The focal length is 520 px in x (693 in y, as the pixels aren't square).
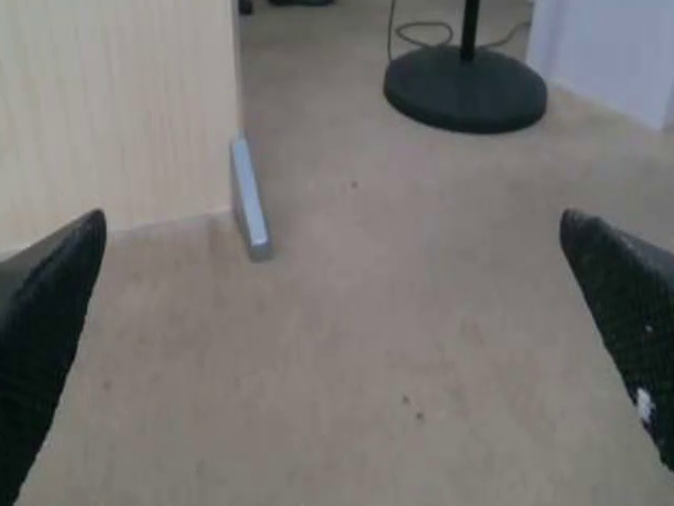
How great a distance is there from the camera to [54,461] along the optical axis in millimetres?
588

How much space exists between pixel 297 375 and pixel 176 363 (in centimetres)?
16.8

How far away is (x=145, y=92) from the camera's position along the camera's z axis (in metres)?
0.828

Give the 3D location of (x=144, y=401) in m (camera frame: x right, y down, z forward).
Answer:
(-0.249, 0.143, 0.660)

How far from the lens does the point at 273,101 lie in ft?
4.423

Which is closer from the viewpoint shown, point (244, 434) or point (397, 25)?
point (244, 434)

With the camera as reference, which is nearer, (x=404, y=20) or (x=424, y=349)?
(x=424, y=349)

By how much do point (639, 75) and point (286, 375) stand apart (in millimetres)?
1104

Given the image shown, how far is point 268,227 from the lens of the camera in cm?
94.7

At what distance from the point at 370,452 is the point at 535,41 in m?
1.201

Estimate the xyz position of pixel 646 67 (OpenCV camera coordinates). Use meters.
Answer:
(0.736, -0.334, 1.300)

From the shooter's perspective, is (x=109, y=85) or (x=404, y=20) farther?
(x=404, y=20)

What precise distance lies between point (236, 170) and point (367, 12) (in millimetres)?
1254

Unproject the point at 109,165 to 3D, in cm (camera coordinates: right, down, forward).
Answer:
(-39.1, -11.2, 86.0)

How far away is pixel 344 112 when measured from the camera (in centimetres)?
132.5

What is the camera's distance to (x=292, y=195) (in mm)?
1023

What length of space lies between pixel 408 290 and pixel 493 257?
0.175 meters

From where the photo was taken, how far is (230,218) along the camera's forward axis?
96.3 cm

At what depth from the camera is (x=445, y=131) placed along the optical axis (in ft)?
4.139

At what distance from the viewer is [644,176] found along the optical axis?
1.137m

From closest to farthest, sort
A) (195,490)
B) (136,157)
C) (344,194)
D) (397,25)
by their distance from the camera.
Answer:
1. (195,490)
2. (136,157)
3. (344,194)
4. (397,25)

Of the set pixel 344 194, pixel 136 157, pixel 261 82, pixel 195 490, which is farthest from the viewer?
pixel 261 82

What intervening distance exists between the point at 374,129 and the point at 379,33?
0.672 m
